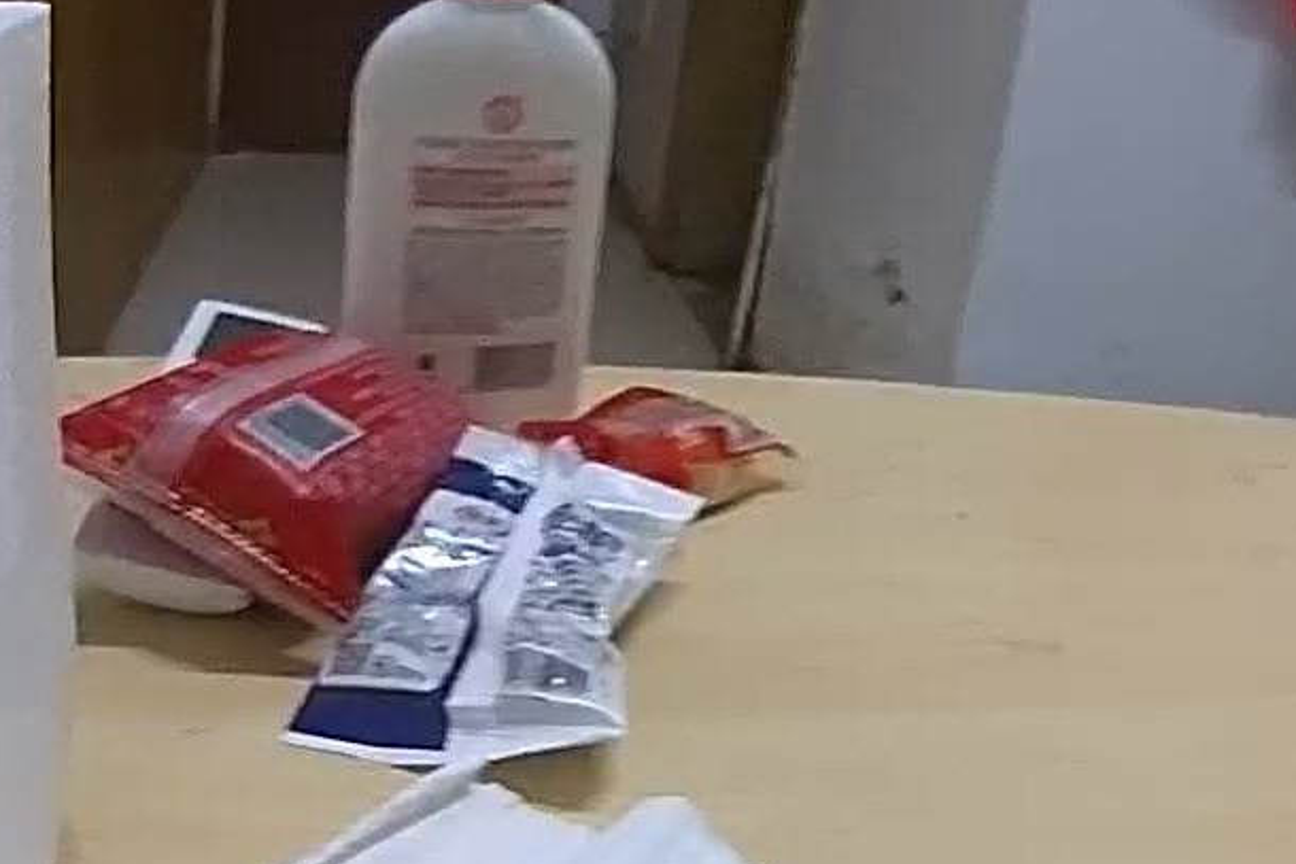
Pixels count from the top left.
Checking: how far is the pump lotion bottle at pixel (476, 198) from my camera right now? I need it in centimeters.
Approx. 38.2 centimeters.

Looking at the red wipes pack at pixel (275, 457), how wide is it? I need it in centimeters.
Approx. 7.3 centimeters.

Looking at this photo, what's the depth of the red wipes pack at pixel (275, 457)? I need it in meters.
Approx. 0.301 meters.

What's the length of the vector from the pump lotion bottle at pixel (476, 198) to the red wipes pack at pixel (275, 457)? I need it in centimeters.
Approx. 12.4 centimeters.

